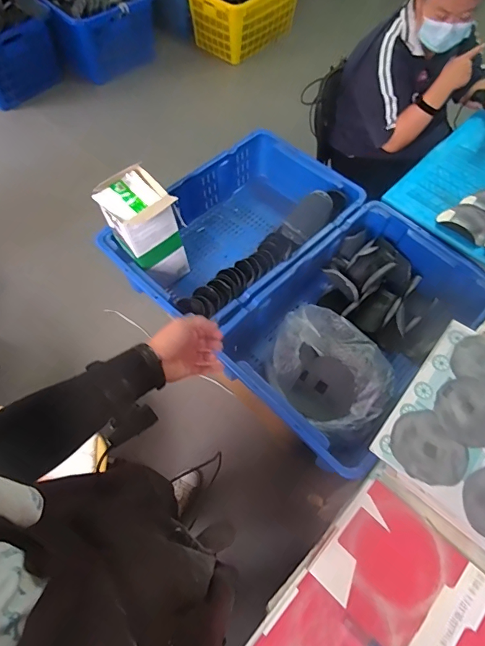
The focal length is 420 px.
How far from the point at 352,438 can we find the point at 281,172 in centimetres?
91.4

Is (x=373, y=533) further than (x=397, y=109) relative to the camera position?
No

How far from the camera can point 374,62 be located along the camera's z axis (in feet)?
4.458

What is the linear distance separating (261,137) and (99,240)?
2.102ft

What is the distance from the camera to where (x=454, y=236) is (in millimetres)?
1170

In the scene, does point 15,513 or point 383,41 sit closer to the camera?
point 15,513

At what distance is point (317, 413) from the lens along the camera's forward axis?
1033 millimetres

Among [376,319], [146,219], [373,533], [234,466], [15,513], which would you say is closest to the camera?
[15,513]

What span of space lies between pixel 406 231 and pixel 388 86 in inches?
21.00

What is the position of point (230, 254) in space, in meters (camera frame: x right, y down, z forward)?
(-0.039, -0.220, 1.321)

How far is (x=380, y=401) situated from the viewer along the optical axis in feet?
3.256

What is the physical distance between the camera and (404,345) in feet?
3.813

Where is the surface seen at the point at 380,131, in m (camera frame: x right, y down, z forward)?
(0.479, -0.666, 1.434)

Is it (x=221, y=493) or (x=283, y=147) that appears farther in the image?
(x=221, y=493)

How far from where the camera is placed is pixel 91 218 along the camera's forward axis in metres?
2.267

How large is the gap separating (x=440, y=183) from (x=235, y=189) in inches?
25.72

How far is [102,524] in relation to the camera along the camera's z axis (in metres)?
0.508

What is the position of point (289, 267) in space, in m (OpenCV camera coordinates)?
(0.122, -0.144, 1.075)

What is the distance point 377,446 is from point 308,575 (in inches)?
10.77

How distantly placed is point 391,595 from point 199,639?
1.329ft

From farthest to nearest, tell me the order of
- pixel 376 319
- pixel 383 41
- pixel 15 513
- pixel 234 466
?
1. pixel 234 466
2. pixel 383 41
3. pixel 376 319
4. pixel 15 513

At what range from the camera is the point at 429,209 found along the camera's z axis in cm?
122.1

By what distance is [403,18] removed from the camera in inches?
51.64
